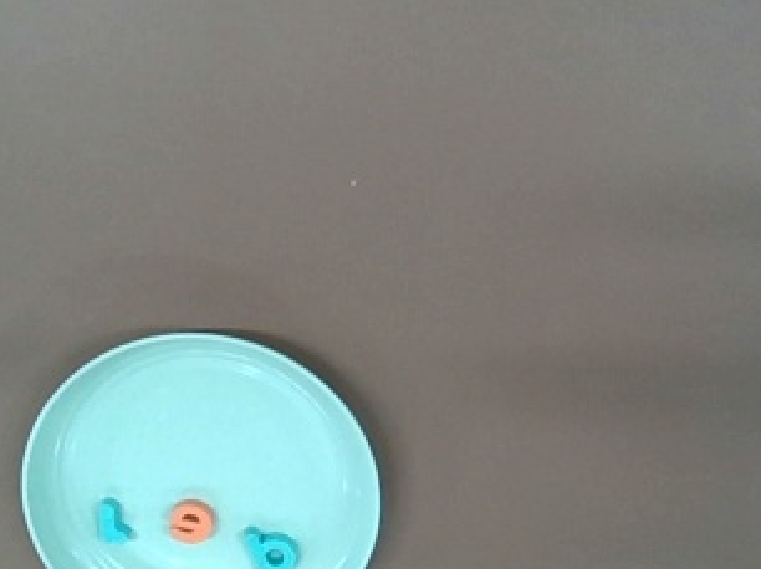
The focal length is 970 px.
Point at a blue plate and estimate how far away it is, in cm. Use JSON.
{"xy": [177, 431], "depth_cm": 54.1}
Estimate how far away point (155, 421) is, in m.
0.54
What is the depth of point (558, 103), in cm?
48.5
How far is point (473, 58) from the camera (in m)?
0.48
